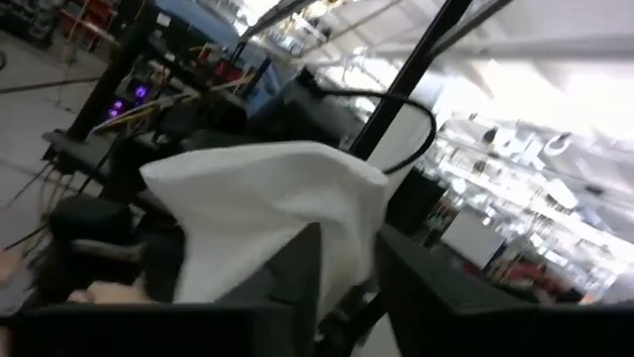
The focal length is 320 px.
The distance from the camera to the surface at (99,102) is 93.5 cm.
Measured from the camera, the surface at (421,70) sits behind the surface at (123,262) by 40.1 cm.
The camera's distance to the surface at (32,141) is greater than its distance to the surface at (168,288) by 233.5 cm.
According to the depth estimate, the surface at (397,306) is 8.4 cm from the camera.
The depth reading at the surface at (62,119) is 308.4 cm.
